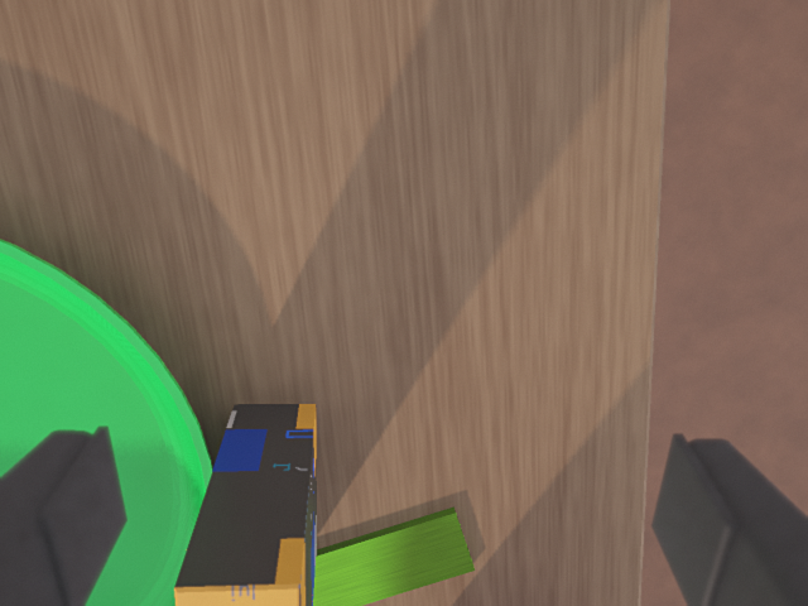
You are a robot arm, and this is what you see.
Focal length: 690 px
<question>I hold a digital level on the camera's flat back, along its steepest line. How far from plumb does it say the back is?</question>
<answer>71°</answer>
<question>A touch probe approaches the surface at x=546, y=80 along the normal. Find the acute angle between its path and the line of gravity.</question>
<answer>0°</answer>
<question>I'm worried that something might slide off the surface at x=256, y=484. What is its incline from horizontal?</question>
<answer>90°</answer>
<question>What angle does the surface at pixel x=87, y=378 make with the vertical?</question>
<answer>90°</answer>
